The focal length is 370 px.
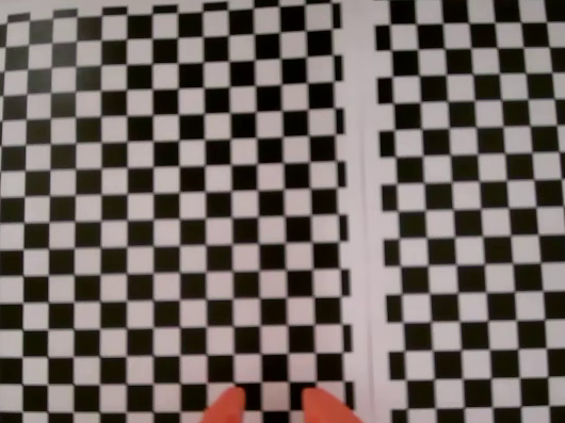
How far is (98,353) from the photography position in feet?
0.336

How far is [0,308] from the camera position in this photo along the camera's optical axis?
0.104m

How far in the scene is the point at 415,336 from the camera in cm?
10.0

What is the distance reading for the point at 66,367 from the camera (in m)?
0.103

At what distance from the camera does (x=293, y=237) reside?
0.335ft

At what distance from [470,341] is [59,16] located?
5.78 inches

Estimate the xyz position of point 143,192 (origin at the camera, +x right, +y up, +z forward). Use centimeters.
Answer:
(-3.9, 0.5, 10.4)

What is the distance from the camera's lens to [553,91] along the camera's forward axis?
0.102m

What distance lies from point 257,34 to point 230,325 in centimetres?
8.1

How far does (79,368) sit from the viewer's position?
10.2 centimetres

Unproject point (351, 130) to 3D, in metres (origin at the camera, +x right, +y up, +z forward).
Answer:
(0.019, 0.022, 0.103)

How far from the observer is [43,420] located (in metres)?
0.102

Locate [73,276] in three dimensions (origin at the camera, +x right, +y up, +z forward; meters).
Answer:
(-0.058, -0.018, 0.104)

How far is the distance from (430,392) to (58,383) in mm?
102

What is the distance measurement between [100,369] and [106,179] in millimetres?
53

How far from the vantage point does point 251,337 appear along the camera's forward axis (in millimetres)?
101

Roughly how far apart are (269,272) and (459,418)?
2.56 inches

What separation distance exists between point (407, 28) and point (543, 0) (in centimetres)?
3.9
